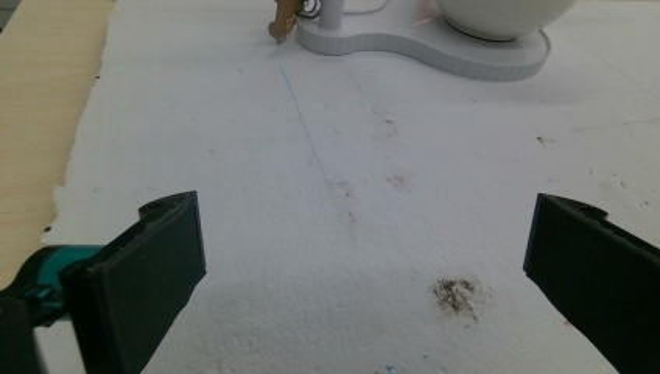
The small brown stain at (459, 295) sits 16.2 cm from the camera.
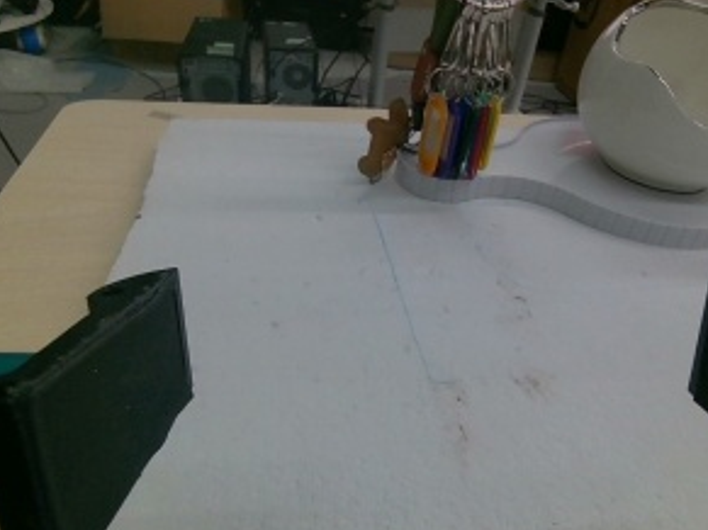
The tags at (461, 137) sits 30.5 cm from the camera.
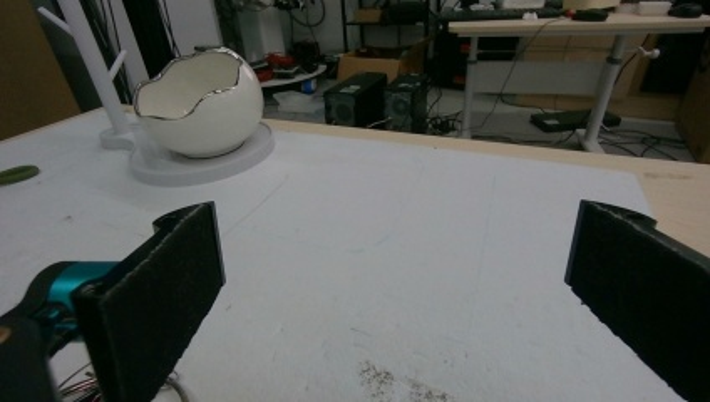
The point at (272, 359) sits 20.4 cm from the camera.
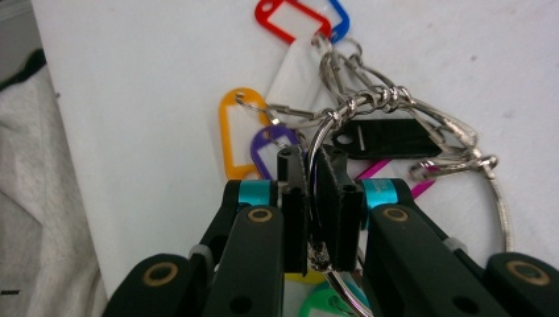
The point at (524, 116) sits 12.8 cm from the camera.
